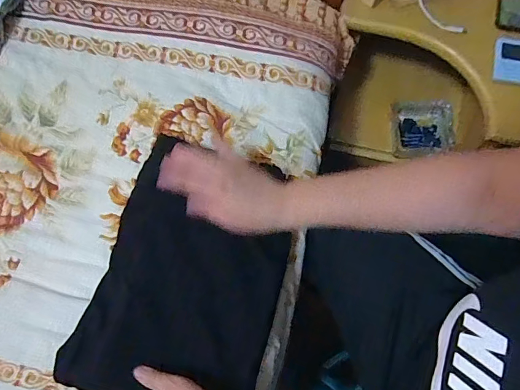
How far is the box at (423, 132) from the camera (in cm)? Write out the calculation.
Edges: (392, 128), (454, 128)
Actual size ≈ 11.2 cm
Size in the image = 454 - 392 = 62 px
Focal length ≈ 400 px
Distance from the camera = focal length · actual size / size in the image = 400 · 11.2 / 62 = 72.3 cm
